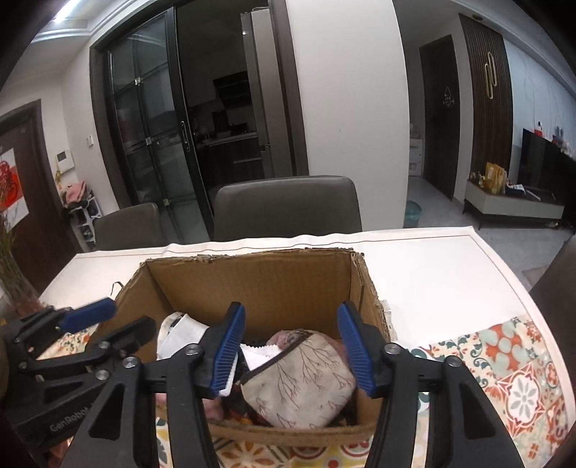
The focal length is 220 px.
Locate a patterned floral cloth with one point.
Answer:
(518, 374)

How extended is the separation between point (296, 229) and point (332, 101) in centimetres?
85.0

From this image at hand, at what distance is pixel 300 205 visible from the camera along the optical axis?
52.6cm

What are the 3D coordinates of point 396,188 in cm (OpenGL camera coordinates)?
(62.5, 35.8, -118.6)

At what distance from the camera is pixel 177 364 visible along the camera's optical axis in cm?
6.3

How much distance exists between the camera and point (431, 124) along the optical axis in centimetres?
229.0

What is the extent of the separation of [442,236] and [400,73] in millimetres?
989

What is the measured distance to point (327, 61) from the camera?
0.82 meters

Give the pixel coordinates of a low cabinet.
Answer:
[511, 203]

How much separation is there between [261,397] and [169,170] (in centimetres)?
164.5

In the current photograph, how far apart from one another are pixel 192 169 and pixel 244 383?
4.826 ft

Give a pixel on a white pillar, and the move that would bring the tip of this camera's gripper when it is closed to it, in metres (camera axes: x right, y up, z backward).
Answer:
[346,108], offset (0.283, 0.764, -0.838)

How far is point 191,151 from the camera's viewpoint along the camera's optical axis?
1255mm

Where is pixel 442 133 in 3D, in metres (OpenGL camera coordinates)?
(1.943, 1.482, -2.081)

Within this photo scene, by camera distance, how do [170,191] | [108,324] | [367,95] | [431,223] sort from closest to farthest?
[108,324], [367,95], [170,191], [431,223]

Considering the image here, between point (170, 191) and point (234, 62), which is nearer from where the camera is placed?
point (170, 191)

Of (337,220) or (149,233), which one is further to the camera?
(149,233)

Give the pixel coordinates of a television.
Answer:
[544, 162]

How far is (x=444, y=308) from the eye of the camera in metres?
0.28

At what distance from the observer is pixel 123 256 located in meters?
0.55

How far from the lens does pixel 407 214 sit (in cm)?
148.3
